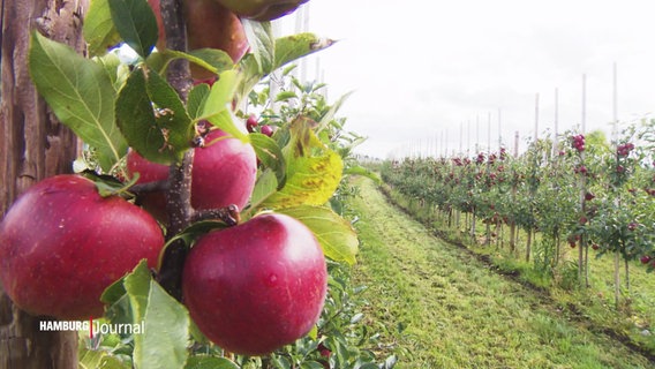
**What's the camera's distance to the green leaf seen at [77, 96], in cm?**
30.5 cm

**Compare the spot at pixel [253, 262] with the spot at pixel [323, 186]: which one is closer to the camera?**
the spot at pixel [253, 262]

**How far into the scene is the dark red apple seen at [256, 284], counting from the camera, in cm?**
30.4 cm

